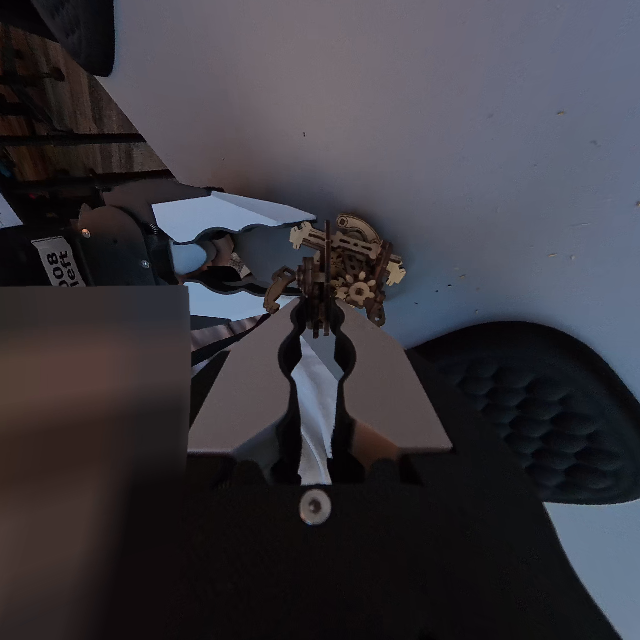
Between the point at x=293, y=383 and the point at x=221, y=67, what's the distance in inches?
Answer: About 9.2 inches.
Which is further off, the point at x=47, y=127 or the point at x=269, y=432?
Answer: The point at x=47, y=127.
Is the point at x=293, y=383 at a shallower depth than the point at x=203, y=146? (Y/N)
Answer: Y.
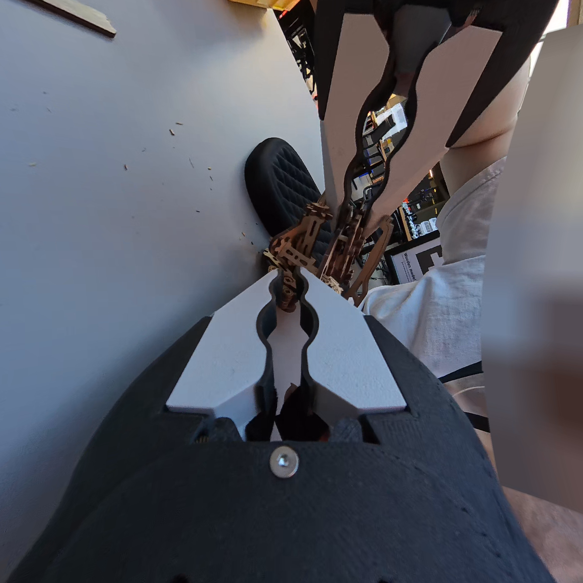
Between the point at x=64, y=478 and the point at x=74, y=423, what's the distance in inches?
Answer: About 0.6 inches.
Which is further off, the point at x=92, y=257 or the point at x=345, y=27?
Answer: The point at x=345, y=27.
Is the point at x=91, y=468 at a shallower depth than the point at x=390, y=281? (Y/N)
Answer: Y.
